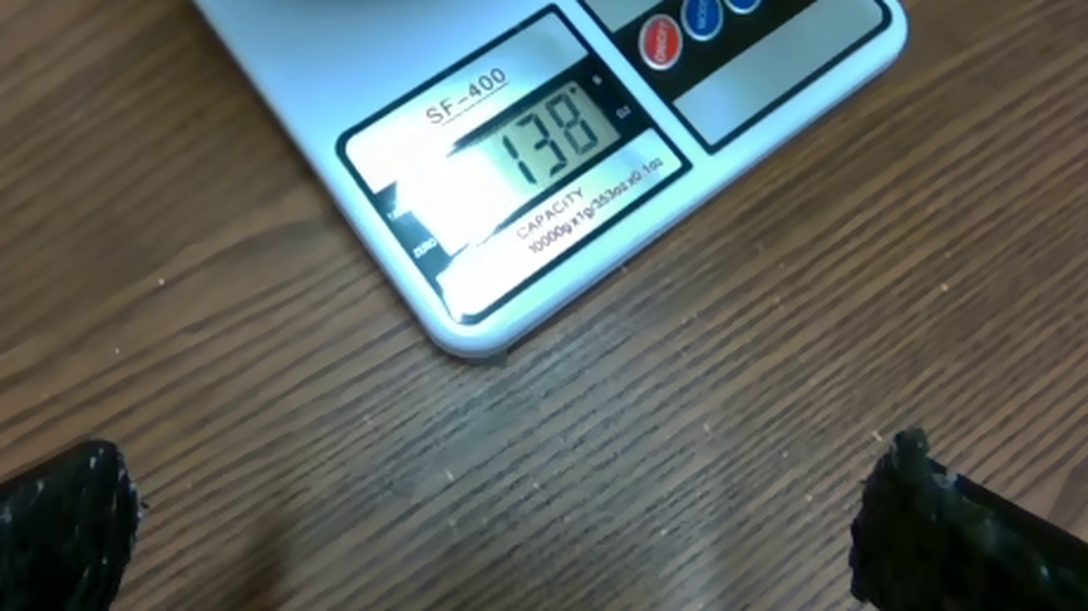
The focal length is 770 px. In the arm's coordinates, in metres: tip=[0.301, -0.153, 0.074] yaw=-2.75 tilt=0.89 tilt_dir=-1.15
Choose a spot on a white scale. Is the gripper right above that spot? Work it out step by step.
White scale: pixel (536, 62)
Spot straight below the gripper: (516, 523)
Error right in the picture ≈ 0.005 m
Error up in the picture ≈ 0.106 m
Picture right, in the arm's axes = (cos(yaw), sin(yaw)) = (cos(-2.75), sin(-2.75)) = (-0.924, -0.382)
Picture up, in the arm's axes = (-sin(yaw), cos(yaw)) = (0.382, -0.924)
Move = error right × picture right + error up × picture up = 0.005 × (-0.924, -0.382) + 0.106 × (0.382, -0.924) = (0.036, -0.100) m
New position = tip + move = (0.301, -0.153) + (0.036, -0.100) = (0.337, -0.253) m
Length of the move = √(0.036² + (-0.100)²) = 0.106 m
Lined up (within 0.02 m)? 0.106 ≥ 0.02, so no
